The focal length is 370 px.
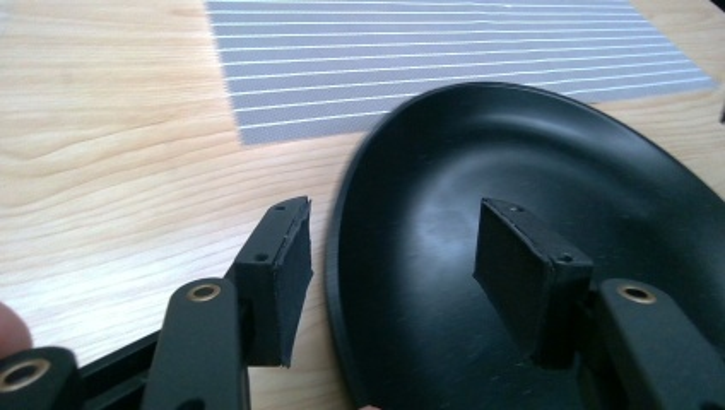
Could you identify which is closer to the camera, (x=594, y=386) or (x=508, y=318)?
(x=594, y=386)

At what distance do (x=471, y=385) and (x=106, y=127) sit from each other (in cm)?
20.8

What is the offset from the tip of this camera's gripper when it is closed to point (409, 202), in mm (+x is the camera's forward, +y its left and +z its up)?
(75, -14, 9)

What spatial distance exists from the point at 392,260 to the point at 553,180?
11.2 centimetres

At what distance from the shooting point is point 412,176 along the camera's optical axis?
192 millimetres

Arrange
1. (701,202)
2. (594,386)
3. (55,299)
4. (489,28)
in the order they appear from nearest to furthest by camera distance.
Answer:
(594,386), (55,299), (701,202), (489,28)

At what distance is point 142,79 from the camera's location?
20.3cm

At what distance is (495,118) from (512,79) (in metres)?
0.098

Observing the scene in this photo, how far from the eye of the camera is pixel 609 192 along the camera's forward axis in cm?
21.2

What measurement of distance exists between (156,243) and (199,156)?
0.049m

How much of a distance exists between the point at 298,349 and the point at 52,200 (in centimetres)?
12.4

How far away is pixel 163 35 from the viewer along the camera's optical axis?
0.733 feet

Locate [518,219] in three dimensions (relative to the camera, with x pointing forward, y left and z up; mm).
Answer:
(90, -38, -3)

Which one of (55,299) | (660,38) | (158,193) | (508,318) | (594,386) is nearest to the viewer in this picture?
(594,386)

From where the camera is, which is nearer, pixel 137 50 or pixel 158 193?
pixel 158 193

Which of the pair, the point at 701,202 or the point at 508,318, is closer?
the point at 508,318

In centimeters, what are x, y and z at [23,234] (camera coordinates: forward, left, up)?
(14.9, 13.8, -1.2)

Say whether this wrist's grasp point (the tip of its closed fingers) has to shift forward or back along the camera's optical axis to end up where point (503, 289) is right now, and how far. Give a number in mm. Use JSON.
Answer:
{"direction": "back", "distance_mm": 24}

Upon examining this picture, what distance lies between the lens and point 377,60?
0.846 feet

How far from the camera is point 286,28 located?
0.830ft

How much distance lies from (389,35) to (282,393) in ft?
0.808

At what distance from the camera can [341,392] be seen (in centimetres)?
14.8

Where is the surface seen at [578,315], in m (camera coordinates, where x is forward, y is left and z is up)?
(0.071, -0.042, -0.021)

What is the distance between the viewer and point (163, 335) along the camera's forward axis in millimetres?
56

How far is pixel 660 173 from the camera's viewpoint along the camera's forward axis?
0.673 ft

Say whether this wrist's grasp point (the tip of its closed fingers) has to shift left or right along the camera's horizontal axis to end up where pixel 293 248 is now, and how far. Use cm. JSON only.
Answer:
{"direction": "left", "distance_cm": 2.5}

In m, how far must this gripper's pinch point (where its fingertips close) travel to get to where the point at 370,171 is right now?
0.065
